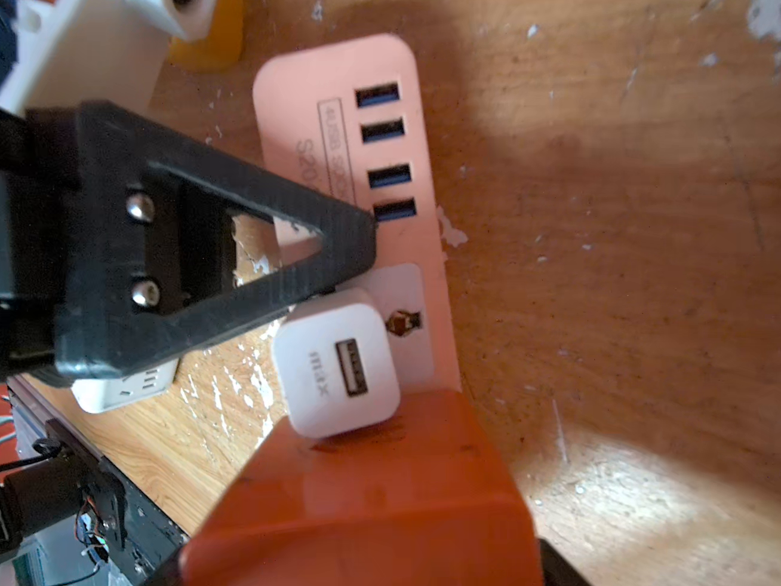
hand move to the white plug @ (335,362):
Left 0.3 inches, up 1.5 inches and forward 0.8 inches
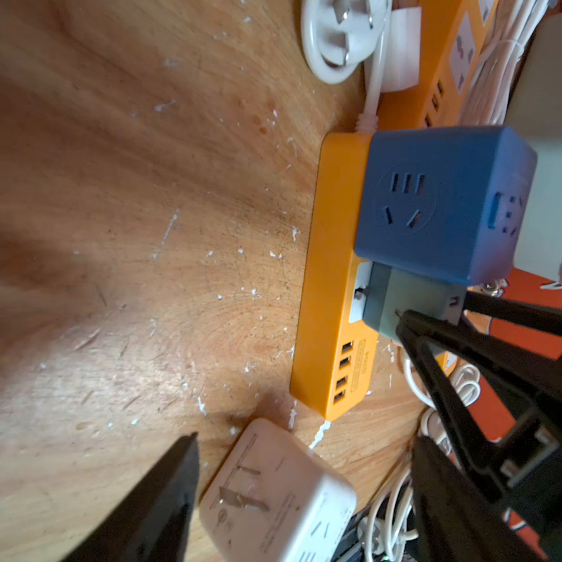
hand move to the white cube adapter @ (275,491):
Left 0.5 inches, down 2.9 inches and forward 1.2 inches
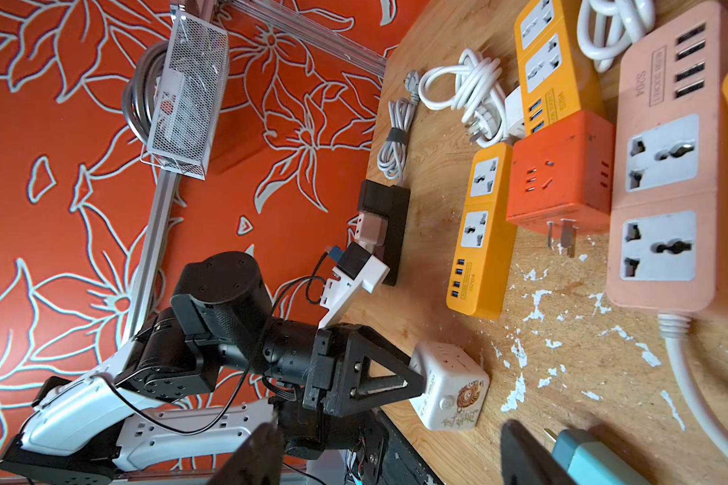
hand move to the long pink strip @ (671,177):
Right 5.8 inches, up 1.9 inches and forward 4.2 inches
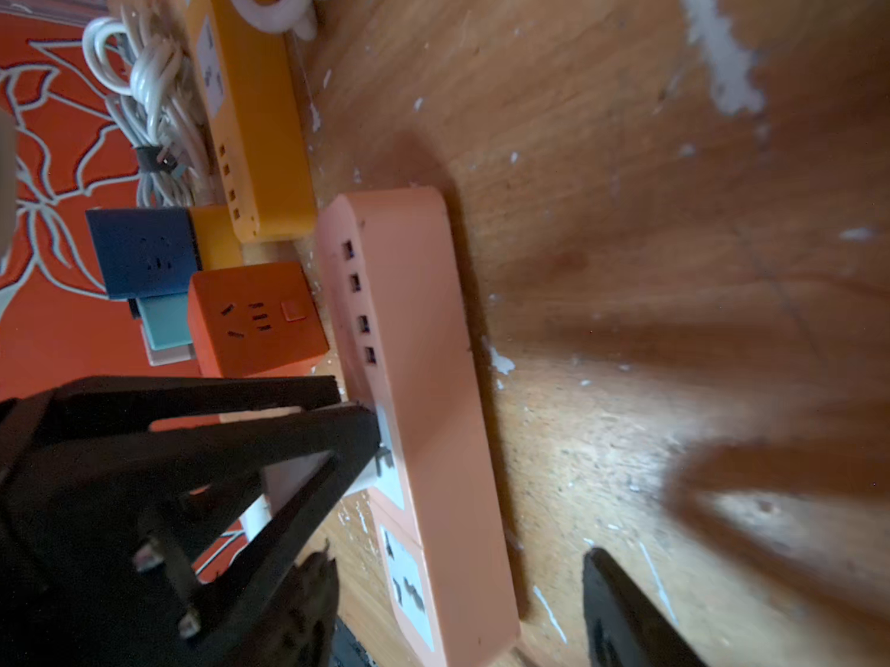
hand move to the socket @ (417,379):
Left 0.5 inches, up 0.9 inches and forward 1.9 inches
